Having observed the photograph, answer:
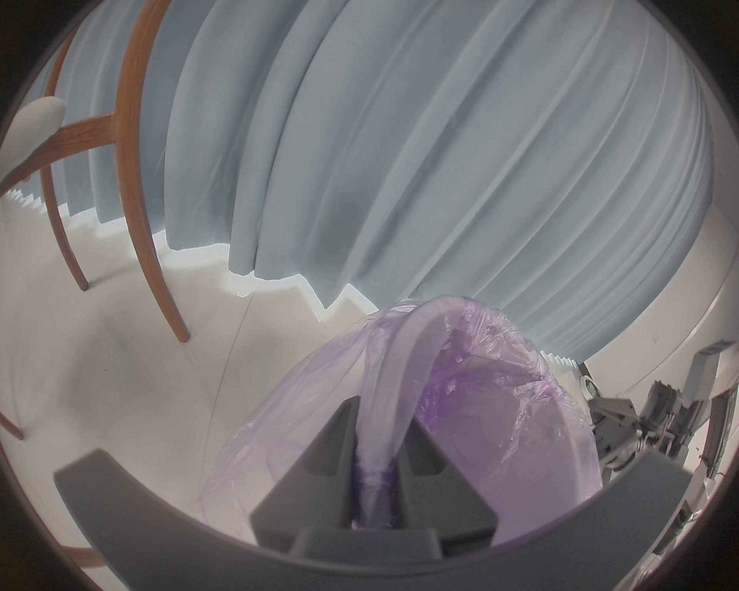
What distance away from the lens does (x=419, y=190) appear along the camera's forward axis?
41.4 cm

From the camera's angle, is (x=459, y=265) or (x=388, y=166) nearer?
(x=388, y=166)

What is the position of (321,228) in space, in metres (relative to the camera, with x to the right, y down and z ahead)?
(-0.114, -0.158, 0.452)

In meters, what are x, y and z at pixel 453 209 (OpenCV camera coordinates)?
(0.182, -0.185, 0.391)

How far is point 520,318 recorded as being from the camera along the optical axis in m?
0.71

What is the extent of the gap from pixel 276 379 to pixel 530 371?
0.41 metres

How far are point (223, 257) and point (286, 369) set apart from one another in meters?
0.37

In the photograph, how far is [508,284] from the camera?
0.58 m

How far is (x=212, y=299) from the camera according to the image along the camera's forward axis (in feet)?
1.29

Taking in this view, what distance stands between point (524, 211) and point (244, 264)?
0.70 metres

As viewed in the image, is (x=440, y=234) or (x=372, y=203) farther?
(x=440, y=234)

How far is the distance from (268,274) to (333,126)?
1.186 ft

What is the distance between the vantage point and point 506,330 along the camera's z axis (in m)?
0.15

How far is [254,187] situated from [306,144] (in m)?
0.12

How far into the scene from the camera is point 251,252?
409 millimetres

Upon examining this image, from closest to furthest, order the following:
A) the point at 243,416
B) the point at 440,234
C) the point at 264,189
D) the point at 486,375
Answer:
the point at 486,375 < the point at 243,416 < the point at 264,189 < the point at 440,234

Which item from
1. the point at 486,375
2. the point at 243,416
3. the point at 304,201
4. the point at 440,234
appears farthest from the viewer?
the point at 440,234

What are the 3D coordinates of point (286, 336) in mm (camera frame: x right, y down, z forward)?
(-191, 96, 436)

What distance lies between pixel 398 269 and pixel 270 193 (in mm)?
349

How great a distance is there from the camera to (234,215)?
1.124ft

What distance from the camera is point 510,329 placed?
5.81 inches

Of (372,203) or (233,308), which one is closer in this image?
(372,203)

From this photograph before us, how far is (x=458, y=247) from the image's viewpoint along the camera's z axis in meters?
0.53
